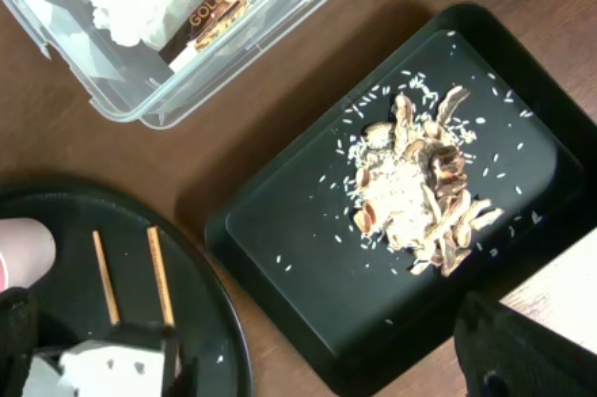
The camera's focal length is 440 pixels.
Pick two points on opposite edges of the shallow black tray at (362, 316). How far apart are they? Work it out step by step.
Actual size: about 27.6 cm
Edge pixels: (281, 329), (556, 86)
Size in the image = sqrt((556 - 281)^2 + (329 - 86)^2) = 367 px
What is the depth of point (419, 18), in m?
0.356
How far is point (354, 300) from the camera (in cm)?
36.8
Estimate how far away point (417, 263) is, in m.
0.357
